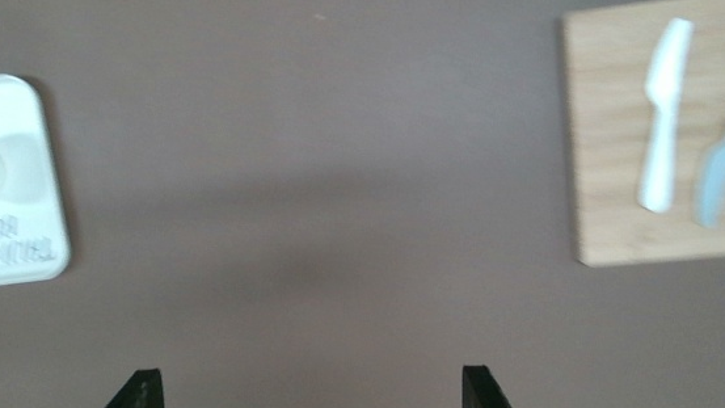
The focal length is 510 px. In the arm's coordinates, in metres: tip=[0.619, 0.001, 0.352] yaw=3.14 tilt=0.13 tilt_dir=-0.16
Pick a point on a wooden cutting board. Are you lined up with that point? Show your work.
Wooden cutting board: pixel (610, 41)
Where the gripper would land: (376, 216)
Error right in the picture ≈ 0.217 m
Error up in the picture ≈ 0.163 m
Picture right, in the arm's axes = (cos(yaw), sin(yaw)) = (cos(3.14), sin(3.14)) = (-1.000, 0.002)
Picture up, in the arm's axes = (-sin(yaw), cos(yaw)) = (-0.002, -1.000)
Move = error right * picture right + error up * picture up = 0.217 * (-1.000, 0.002) + 0.163 * (-0.002, -1.000) = (-0.217, -0.163) m
Target = tip + move = (0.619, 0.001) + (-0.217, -0.163) = (0.402, -0.162) m
Distance to move = sqrt((-0.217)^2 + (-0.163)^2) = 0.271 m
Lined up (within 0.02 m)? 0.271 >= 0.02, so no
